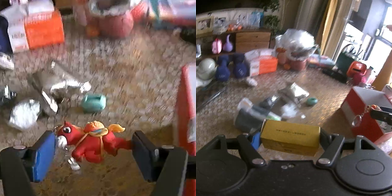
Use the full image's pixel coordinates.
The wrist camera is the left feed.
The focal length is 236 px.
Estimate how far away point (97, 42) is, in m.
0.55
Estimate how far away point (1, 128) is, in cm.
35.4
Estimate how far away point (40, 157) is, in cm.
9.8
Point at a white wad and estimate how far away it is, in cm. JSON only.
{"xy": [25, 112], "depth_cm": 34.6}
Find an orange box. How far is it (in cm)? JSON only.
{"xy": [39, 30], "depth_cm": 52.0}
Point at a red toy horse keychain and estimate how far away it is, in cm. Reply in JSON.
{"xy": [93, 142], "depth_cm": 13.2}
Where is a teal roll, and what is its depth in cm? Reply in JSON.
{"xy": [94, 103], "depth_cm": 36.4}
